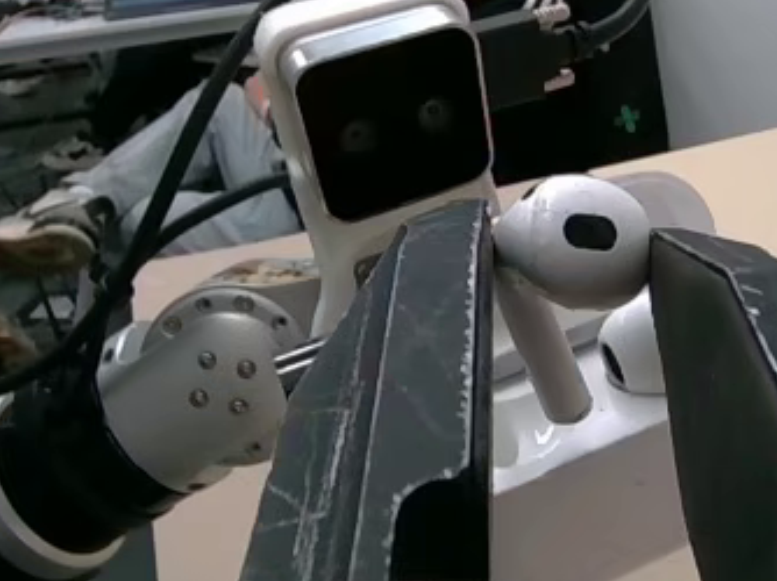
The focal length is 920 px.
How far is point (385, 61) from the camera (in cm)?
19.6
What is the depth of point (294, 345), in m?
0.278
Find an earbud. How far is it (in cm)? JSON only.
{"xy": [573, 235], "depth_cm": 10.1}
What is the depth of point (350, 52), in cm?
19.2
